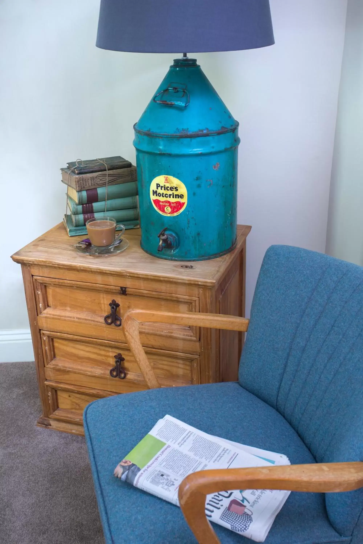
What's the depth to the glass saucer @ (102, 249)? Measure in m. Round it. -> 2.06 m
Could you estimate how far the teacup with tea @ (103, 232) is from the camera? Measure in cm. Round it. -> 203 cm
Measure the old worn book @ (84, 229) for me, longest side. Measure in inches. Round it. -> 8 in
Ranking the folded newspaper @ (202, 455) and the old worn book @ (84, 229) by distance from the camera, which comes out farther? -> the old worn book
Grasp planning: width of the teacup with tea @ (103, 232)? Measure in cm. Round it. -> 8 cm
